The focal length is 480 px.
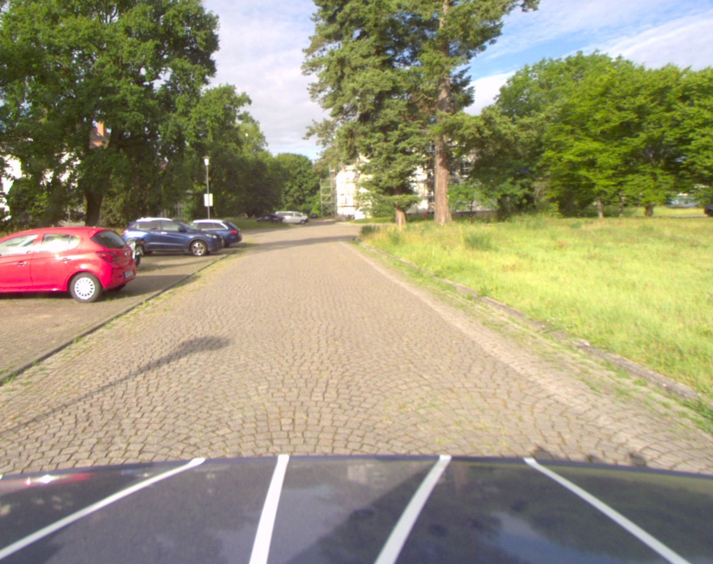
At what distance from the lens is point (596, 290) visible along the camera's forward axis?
9.34 meters

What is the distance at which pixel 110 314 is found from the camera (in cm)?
845

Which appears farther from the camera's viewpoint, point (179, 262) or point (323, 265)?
point (179, 262)

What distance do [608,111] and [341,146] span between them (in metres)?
19.8

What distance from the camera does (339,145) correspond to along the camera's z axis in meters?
33.1

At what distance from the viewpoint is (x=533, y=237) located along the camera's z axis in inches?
796

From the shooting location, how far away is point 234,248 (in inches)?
978

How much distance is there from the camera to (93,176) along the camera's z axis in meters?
32.8

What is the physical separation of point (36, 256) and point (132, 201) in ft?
164

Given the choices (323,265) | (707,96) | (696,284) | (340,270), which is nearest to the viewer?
(696,284)

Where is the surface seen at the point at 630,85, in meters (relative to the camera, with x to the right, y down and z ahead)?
(18.22, -13.53, 34.33)

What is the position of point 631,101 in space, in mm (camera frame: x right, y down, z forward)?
(17574, -11952, 33199)

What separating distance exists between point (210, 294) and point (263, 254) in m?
9.46

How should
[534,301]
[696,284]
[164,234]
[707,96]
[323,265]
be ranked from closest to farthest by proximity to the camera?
[534,301] → [696,284] → [323,265] → [164,234] → [707,96]

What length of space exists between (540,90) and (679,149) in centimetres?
2103

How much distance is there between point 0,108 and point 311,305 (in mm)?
35307

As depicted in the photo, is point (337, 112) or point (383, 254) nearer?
point (383, 254)

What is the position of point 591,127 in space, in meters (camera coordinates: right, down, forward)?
(16.85, -11.53, 37.14)

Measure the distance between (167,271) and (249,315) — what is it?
8072 mm

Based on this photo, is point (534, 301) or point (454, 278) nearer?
point (534, 301)

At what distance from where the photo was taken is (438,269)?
1261cm

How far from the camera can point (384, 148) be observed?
2960 cm

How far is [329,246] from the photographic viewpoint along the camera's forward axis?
2382cm
